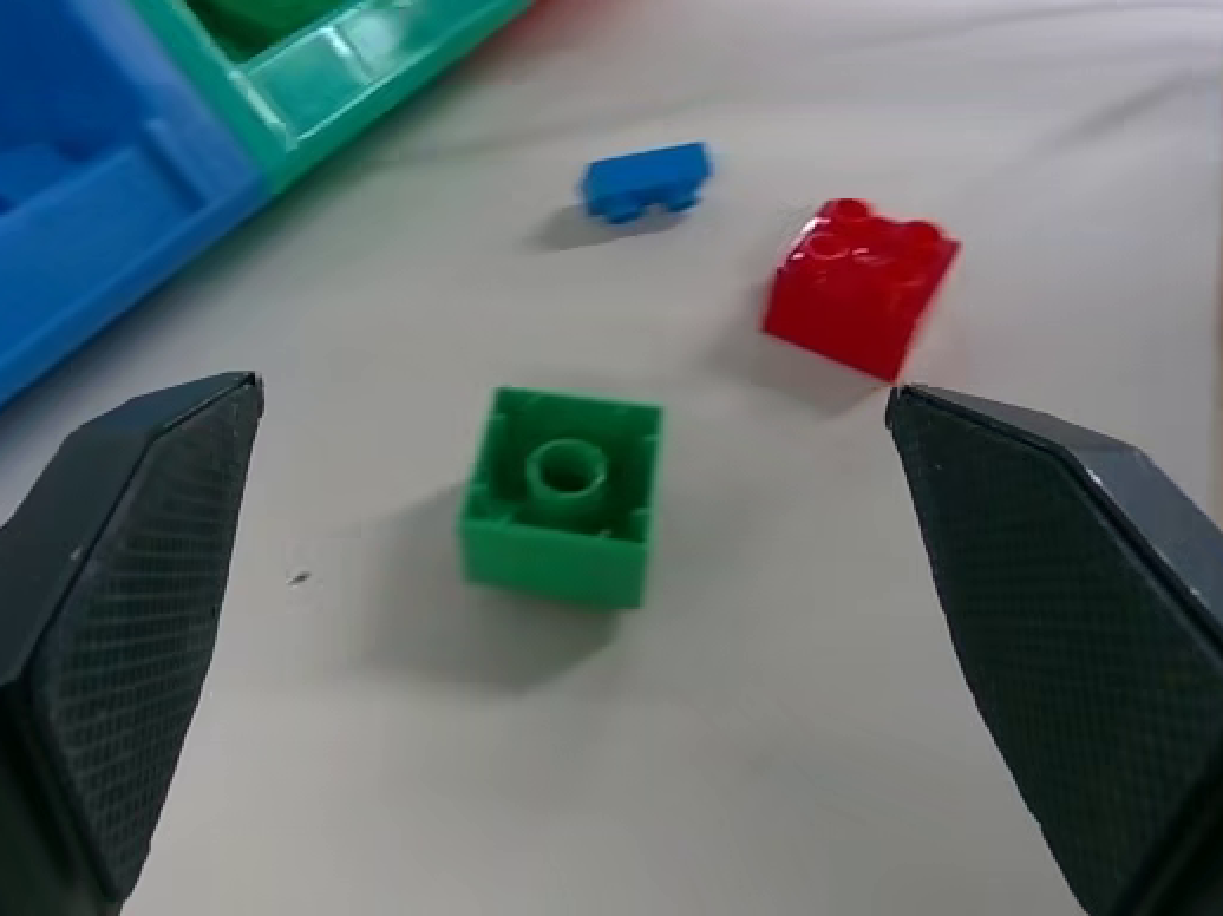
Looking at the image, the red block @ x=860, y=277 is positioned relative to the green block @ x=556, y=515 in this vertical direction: up.
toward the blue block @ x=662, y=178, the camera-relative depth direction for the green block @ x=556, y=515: farther
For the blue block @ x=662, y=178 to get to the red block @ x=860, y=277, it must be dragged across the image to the right.
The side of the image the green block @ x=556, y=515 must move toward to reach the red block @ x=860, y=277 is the right.
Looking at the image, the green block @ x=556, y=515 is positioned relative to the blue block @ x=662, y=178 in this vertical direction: down.
